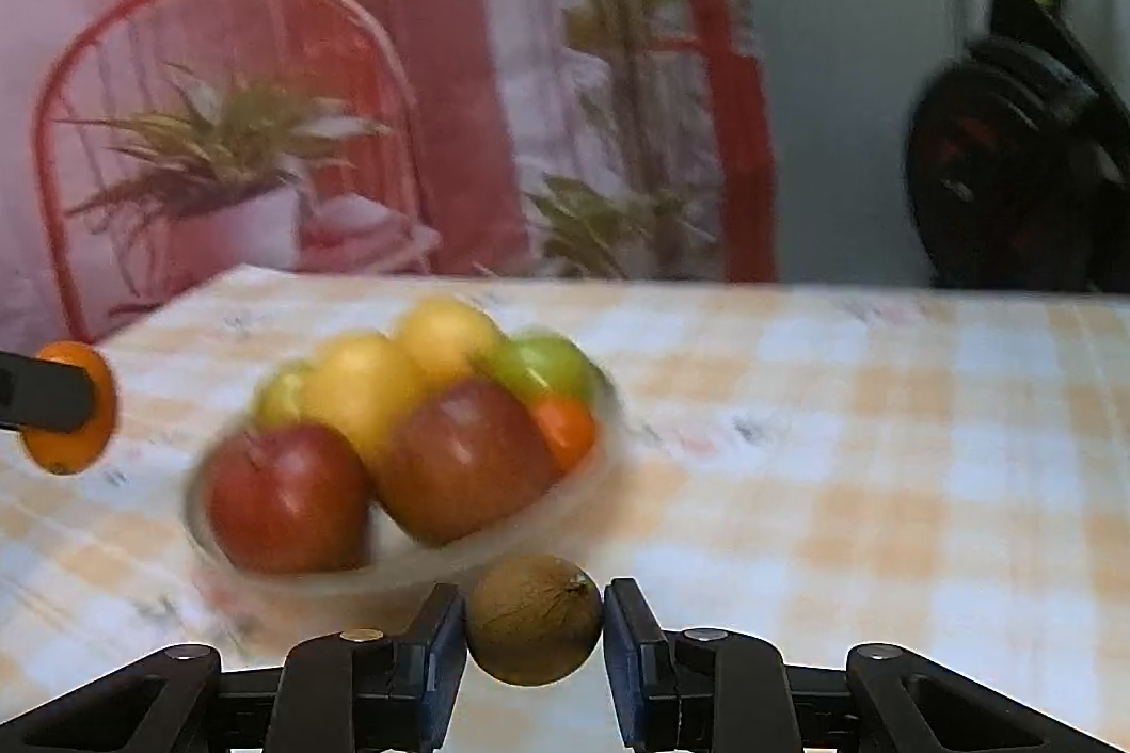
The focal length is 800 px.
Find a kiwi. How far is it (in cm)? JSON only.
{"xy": [531, 612], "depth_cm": 13.6}
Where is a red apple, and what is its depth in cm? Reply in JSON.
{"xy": [289, 493], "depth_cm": 25.5}
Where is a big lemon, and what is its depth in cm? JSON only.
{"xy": [443, 334], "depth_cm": 36.0}
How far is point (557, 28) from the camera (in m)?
0.854
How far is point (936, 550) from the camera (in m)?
0.247
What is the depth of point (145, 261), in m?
0.749
